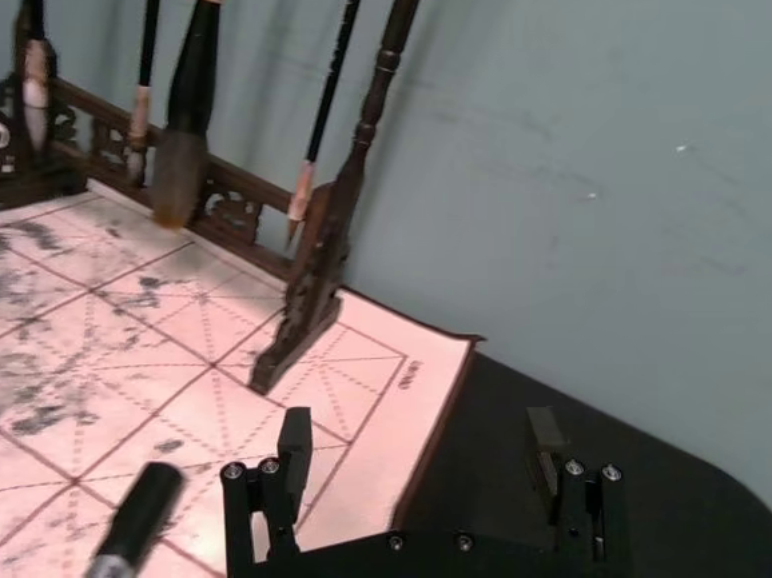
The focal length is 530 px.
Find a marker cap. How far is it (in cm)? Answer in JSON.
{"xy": [135, 514], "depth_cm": 22.1}
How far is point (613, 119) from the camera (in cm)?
35.5
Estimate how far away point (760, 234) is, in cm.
35.1
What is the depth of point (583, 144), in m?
0.37
